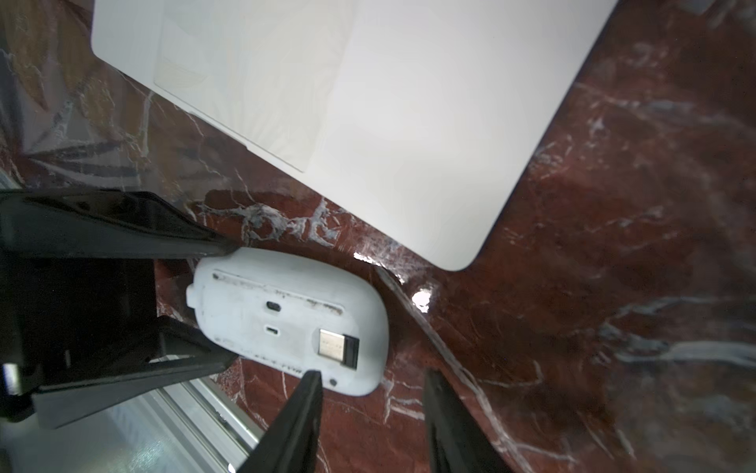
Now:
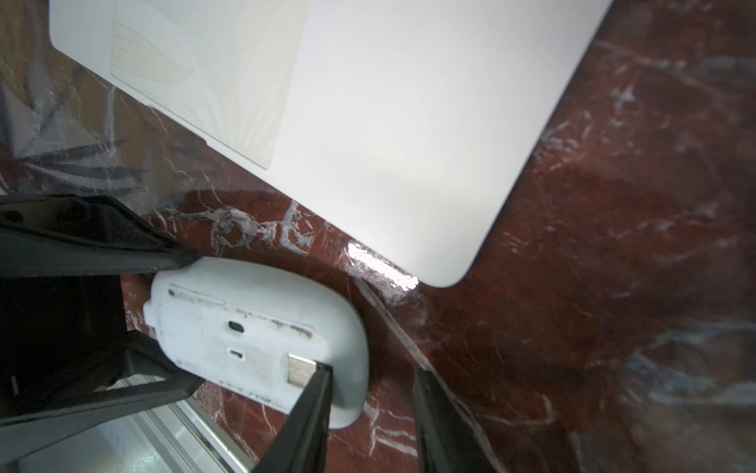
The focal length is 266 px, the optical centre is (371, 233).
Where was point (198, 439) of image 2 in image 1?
[216, 421]
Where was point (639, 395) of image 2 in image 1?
[608, 356]
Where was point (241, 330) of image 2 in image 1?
[278, 309]
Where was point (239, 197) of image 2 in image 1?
[271, 195]
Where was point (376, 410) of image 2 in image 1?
[391, 382]
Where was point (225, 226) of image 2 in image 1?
[255, 221]
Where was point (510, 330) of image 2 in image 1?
[508, 307]
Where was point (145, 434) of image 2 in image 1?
[161, 418]
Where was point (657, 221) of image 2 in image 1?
[620, 220]
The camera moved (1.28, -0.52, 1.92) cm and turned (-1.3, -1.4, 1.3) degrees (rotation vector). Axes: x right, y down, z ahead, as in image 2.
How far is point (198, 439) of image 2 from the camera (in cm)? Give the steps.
Same point in image 1: (216, 421)
Lens distortion: small, but non-square pixels can throw off triangulation
Depth ≈ 18.6 cm
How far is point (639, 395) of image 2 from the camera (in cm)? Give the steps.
Same point in image 1: (608, 356)
Lens distortion: small, but non-square pixels can throw off triangulation
Depth ≈ 7.4 cm
